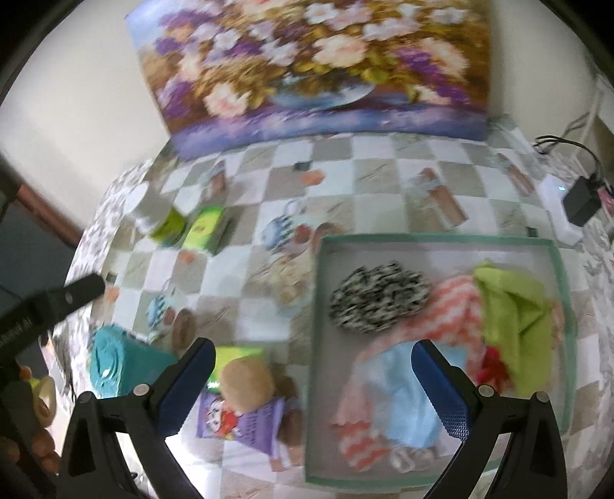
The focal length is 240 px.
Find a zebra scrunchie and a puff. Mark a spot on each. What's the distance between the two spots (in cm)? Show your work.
Zebra scrunchie: pixel (380, 299), depth: about 18.4 cm
Puff: pixel (248, 380), depth: about 17.8 cm
Offset in the image plane: about 12.9 cm
Depth offset = 18.4 - 17.8 = 0.6 cm
Total distance = sqrt(offset in the image plane^2 + depth offset^2) = sqrt(12.9^2 + 0.6^2) = 12.9 cm
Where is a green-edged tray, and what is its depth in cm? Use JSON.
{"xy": [434, 240], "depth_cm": 21.3}
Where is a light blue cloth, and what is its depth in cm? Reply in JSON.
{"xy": [407, 395], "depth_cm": 14.1}
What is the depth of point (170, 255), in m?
0.308
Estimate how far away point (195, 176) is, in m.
0.377
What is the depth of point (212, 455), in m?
0.183
